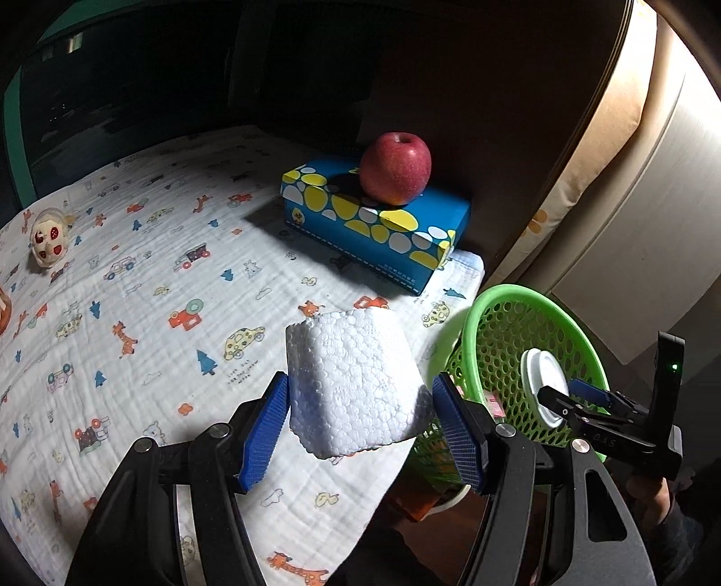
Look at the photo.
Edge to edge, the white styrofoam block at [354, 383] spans 5.5 cm.
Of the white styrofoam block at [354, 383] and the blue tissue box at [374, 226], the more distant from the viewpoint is the blue tissue box.
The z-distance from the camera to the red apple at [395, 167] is 25.9 cm.
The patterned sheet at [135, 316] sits 23.9 cm from the camera.
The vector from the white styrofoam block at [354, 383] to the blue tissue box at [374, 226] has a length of 22.5 cm.
